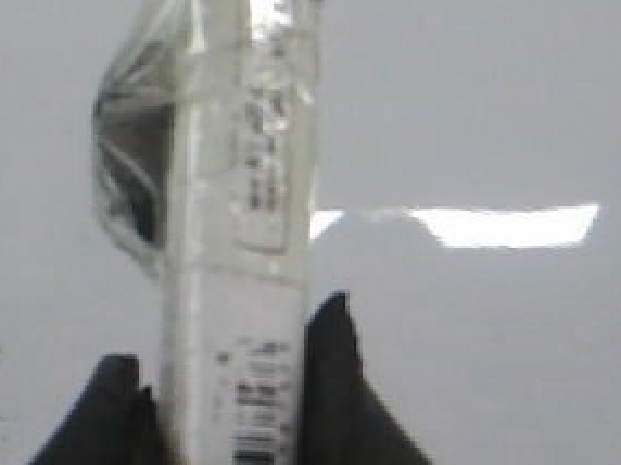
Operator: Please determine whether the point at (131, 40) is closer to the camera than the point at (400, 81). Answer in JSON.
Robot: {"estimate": true}
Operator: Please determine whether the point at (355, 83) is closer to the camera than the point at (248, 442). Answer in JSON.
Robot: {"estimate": false}
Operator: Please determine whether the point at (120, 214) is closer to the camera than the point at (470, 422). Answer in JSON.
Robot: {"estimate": true}
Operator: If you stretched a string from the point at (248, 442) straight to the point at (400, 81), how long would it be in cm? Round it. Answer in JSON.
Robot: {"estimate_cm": 23}
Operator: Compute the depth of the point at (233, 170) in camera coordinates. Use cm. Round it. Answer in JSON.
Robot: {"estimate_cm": 11}
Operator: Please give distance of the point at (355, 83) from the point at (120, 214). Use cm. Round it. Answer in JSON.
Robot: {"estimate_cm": 20}
